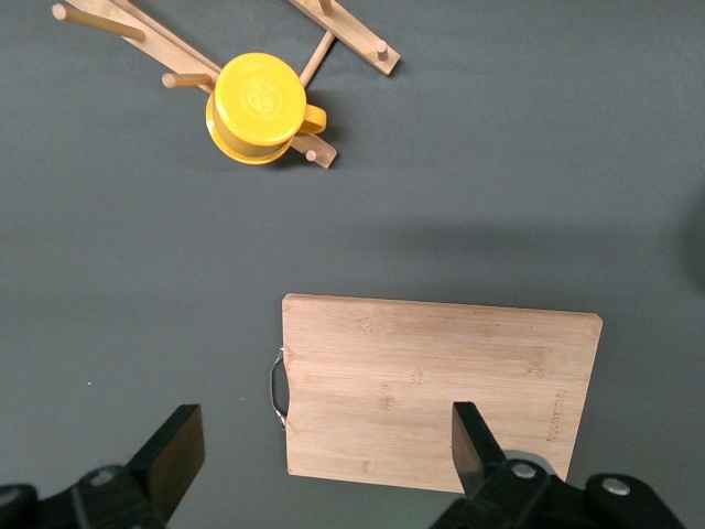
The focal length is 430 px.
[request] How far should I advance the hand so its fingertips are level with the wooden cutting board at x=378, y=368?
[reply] 300mm
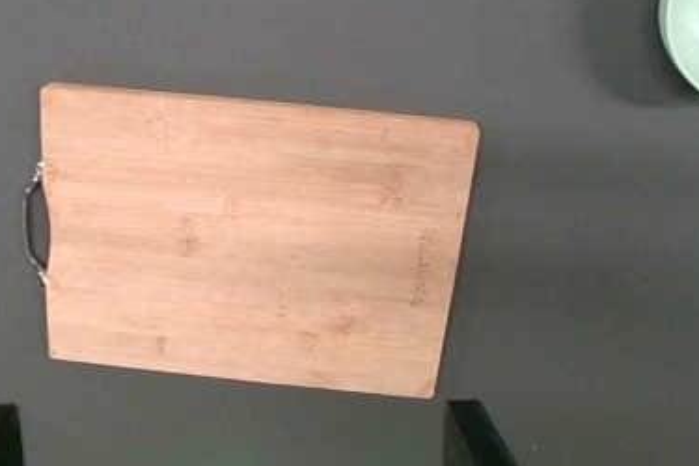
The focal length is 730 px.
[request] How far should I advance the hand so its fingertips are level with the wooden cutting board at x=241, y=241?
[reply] 407mm
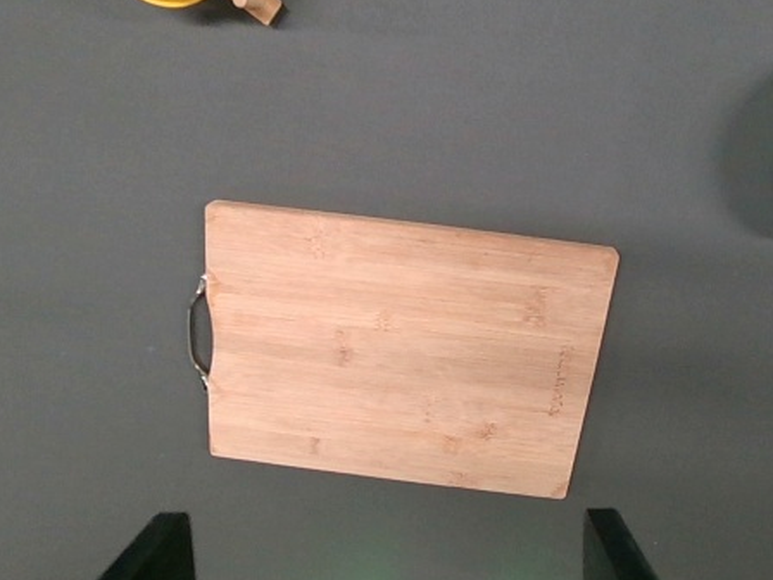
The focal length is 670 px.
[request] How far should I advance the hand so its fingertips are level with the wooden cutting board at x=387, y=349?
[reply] 401mm
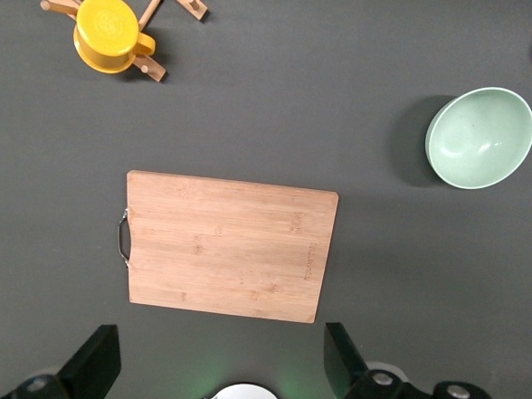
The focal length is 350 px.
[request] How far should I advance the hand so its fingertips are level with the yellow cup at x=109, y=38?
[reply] 256mm
